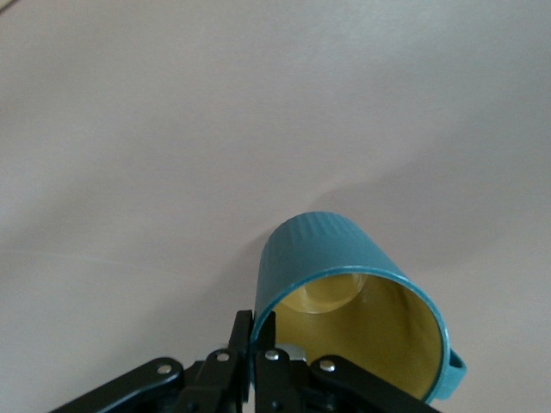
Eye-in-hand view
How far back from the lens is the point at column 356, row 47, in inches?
9.7 inches

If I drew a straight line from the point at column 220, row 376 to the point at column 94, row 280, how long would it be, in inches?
9.2 inches

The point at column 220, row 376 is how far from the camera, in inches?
4.2 inches

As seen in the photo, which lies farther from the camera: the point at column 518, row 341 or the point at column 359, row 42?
The point at column 518, row 341

